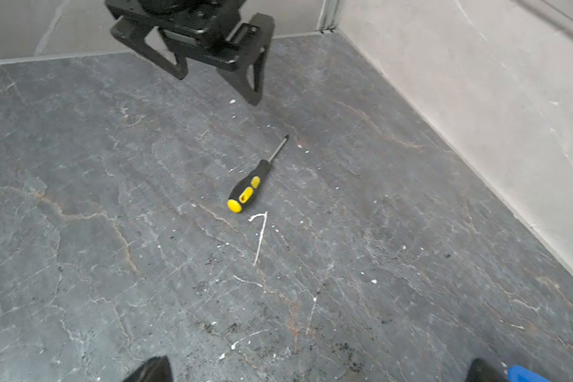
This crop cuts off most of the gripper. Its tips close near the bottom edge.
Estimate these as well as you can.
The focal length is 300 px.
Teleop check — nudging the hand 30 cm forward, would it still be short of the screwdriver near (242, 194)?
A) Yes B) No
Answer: B
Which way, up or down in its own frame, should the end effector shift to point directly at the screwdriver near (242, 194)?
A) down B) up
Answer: A
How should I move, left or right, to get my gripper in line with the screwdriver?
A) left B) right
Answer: A
